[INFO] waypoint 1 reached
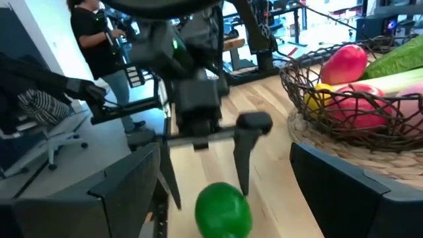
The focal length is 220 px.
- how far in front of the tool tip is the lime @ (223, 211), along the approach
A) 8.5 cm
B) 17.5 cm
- A
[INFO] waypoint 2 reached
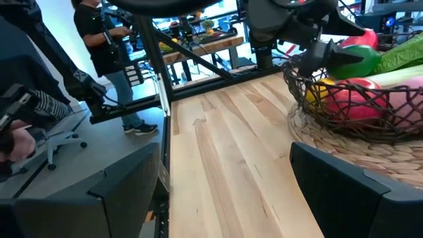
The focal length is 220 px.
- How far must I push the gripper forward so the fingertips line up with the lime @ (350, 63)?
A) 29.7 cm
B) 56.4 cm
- A
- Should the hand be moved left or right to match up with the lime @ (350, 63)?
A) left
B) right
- B
